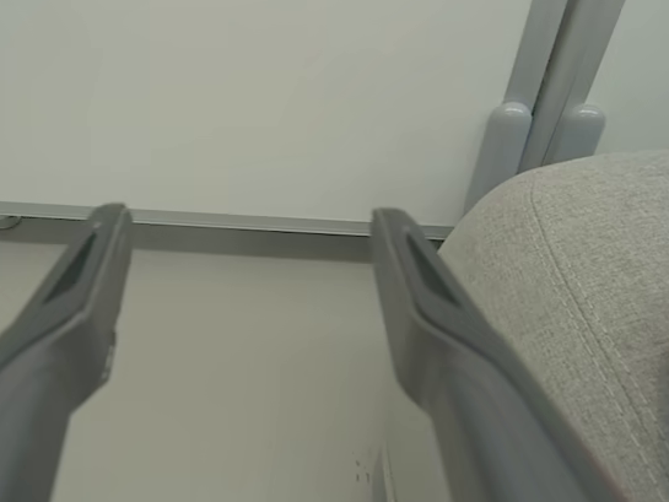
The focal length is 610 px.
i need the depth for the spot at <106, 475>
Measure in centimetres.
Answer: around 52.3 centimetres
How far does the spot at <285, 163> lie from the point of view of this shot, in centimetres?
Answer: around 63.5 centimetres
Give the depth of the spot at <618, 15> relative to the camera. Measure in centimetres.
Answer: around 55.6 centimetres
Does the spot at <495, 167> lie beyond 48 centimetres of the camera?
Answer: yes
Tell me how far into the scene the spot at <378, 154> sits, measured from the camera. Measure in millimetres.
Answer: around 636 millimetres
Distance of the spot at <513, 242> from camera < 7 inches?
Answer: no
